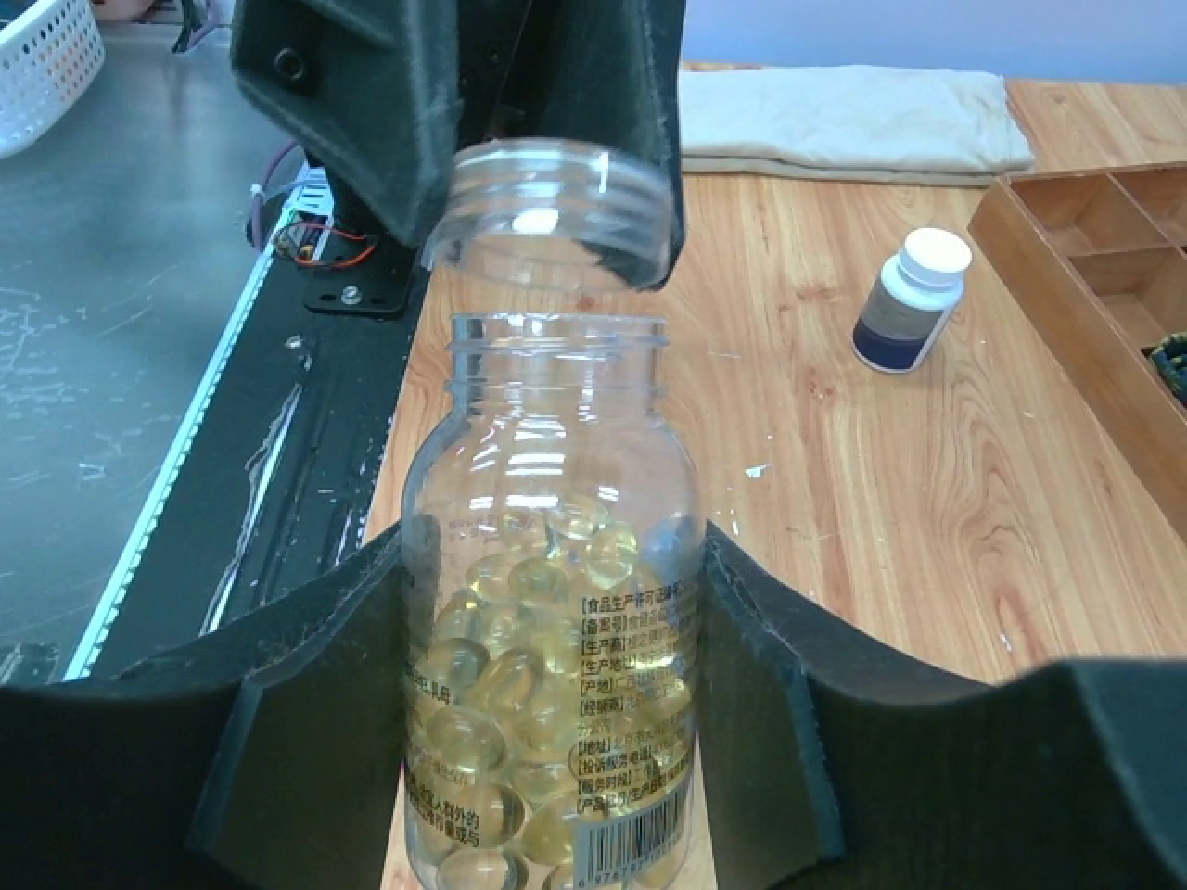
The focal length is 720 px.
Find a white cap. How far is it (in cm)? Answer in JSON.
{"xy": [933, 258], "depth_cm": 42.0}
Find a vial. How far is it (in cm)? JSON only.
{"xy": [917, 292], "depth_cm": 43.1}
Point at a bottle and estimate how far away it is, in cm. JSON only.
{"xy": [553, 538], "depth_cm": 9.9}
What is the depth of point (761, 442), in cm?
44.9
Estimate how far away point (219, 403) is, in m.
0.452
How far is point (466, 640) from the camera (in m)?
0.102
